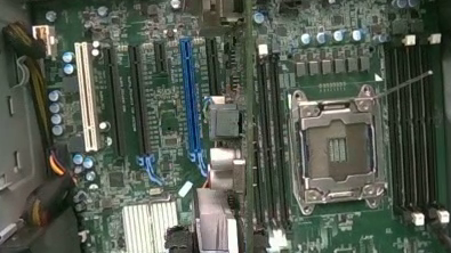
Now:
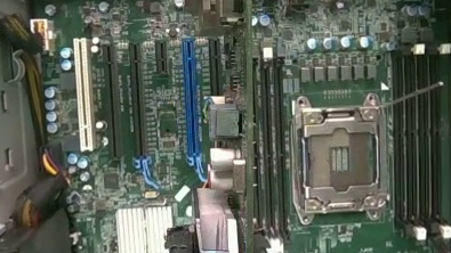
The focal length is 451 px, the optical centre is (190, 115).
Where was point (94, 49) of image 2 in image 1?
[94, 52]
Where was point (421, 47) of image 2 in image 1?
[412, 38]
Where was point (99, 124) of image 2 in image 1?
[103, 125]
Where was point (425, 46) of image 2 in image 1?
[416, 36]
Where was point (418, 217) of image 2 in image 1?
[416, 203]
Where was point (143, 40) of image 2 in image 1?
[142, 42]
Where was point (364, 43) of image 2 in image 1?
[357, 36]
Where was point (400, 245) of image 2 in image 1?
[399, 232]
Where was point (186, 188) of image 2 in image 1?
[189, 184]
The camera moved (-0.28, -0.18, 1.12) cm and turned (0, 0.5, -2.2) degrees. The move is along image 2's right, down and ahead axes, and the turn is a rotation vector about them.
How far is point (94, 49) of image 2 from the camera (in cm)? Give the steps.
In image 1: (94, 52)
Lens distortion: small
With the camera's turn undone = (94, 52) rotated by (0, -0.5, 2.2) degrees = (92, 48)
Parallax in x = 92 − 94 = -2 px, too small to triangulate
Depth by eye ≈ 34.4 cm
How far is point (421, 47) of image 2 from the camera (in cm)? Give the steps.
In image 1: (412, 38)
Lens distortion: small
With the camera's turn undone = (412, 38) rotated by (0, -0.5, 2.2) degrees = (410, 47)
Parallax in x = 410 − 421 = -11 px
Pixels from centre = 410 − 190 = 220 px
Depth = (focal length × move right − pixels from centre × move ahead) / parallax = (451 × (-0.28) − 220 × 1.12) / (-11) = (-126.28 − 246.4) / (-11) = -372.68 / (-11) = 33.9 cm
